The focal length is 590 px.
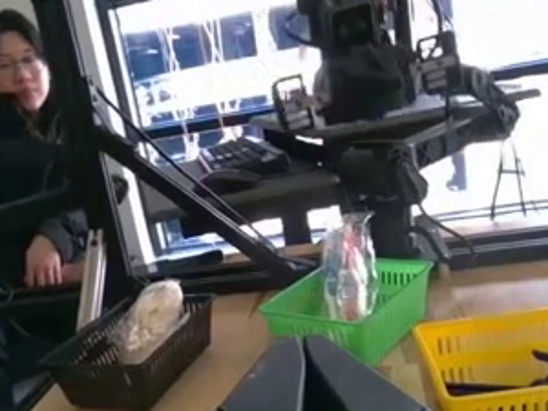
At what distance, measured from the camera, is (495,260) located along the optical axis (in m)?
0.705

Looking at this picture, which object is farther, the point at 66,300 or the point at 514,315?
the point at 66,300

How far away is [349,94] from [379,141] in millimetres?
97

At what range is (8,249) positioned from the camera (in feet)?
4.919

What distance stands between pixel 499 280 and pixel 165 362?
37.7cm

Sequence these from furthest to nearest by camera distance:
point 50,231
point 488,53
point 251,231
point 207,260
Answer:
point 488,53
point 50,231
point 207,260
point 251,231

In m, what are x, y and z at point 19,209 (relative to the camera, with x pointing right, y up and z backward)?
(-0.654, -0.010, -1.497)

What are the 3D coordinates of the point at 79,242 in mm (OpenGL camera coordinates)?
(-528, -100, -1585)

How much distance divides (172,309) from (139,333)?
3.6 cm

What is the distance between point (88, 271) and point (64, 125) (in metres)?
0.178

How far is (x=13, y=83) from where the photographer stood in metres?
1.510

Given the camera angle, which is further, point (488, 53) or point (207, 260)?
point (488, 53)

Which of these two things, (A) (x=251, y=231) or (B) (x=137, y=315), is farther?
(A) (x=251, y=231)

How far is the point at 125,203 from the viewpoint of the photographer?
768mm

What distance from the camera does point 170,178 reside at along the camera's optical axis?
0.735 metres

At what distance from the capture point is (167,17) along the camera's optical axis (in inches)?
135.02

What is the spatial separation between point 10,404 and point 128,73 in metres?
2.504

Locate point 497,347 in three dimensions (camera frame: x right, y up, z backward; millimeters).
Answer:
(169, -109, -448)

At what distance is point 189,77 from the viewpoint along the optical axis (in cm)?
348.3

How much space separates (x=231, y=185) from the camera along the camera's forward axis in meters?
1.089

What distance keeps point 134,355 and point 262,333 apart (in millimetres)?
157

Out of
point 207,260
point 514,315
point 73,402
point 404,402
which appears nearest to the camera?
point 404,402

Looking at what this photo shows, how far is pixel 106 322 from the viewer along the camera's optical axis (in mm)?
593
